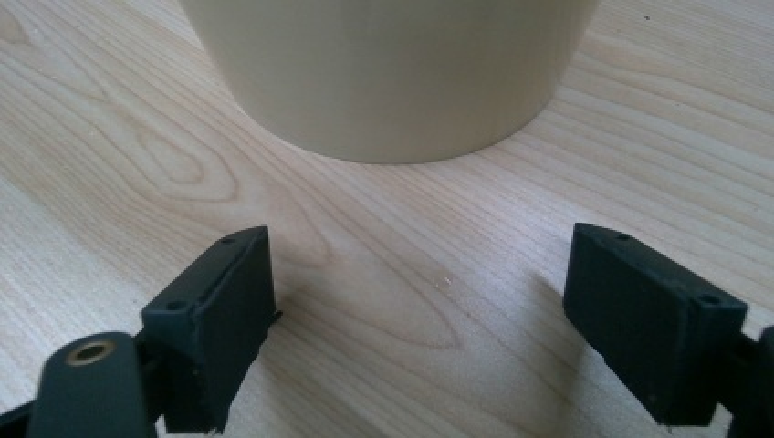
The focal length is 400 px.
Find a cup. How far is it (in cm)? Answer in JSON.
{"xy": [380, 81], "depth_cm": 9.6}
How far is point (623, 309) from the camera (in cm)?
7.4
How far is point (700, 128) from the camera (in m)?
0.133
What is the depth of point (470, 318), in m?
0.101
